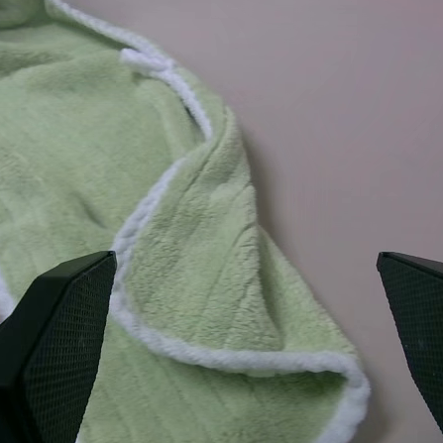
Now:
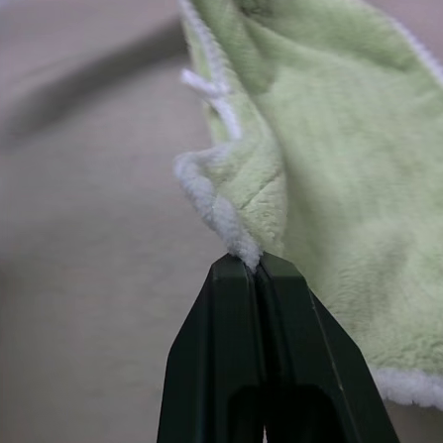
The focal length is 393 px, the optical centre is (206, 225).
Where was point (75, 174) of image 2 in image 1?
out of view
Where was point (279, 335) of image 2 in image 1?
on the gripper
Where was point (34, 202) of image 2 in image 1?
out of view
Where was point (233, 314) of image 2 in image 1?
on the gripper
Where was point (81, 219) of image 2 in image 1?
out of view
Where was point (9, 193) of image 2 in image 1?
out of view
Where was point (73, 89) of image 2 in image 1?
out of view
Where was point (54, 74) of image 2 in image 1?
out of view
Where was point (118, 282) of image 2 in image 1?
out of view
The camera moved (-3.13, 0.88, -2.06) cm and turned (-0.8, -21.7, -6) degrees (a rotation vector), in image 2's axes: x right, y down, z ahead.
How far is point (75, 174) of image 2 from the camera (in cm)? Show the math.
Match in image 1: out of view, so can't triangulate
Depth: about 27.6 cm
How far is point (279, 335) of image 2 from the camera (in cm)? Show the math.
Match in image 1: it moves with the camera, so can't triangulate
Depth: about 6.5 cm
